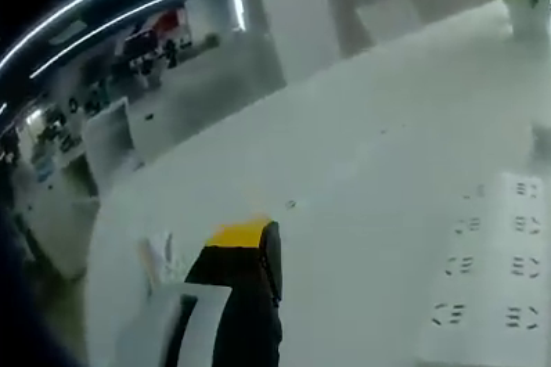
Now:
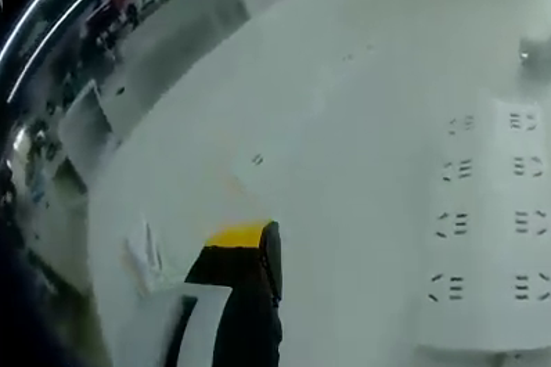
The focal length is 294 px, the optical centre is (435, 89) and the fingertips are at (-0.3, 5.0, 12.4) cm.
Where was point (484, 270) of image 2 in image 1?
[481, 301]
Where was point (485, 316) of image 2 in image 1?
[479, 337]
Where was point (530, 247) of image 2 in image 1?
[524, 286]
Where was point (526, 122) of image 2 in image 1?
[530, 190]
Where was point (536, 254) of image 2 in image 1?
[528, 292]
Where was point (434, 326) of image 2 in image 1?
[433, 343]
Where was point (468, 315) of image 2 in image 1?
[465, 335]
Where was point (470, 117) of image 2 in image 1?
[482, 185]
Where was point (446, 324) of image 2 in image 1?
[444, 342]
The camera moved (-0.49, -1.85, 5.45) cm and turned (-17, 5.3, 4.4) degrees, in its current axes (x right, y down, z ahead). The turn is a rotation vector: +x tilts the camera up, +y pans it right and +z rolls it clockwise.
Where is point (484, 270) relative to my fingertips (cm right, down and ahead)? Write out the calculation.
In image 1: (481, 301)
Lens distortion: too large to triangulate
Depth by eye ≈ 16.1 cm
Right of the camera ≈ 3.1 cm
Down from the camera ≈ 11.6 cm
Offset = (right, down, depth) - fingertips = (3.1, 11.6, 16.1) - (-0.3, 5.0, 12.4) = (3.4, 6.6, 3.7) cm
Would the fingertips close on that exact spot? no
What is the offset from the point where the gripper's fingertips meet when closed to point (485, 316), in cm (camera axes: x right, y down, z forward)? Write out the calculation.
In image 1: (479, 337)
Lens distortion: too large to triangulate
Depth by eye ≈ 13.7 cm
Right of the camera ≈ 3.0 cm
Down from the camera ≈ 13.8 cm
Offset = (right, down, depth) - fingertips = (3.0, 13.8, 13.7) - (-0.3, 5.0, 12.4) = (3.3, 8.8, 1.3) cm
Would the fingertips close on that exact spot? no
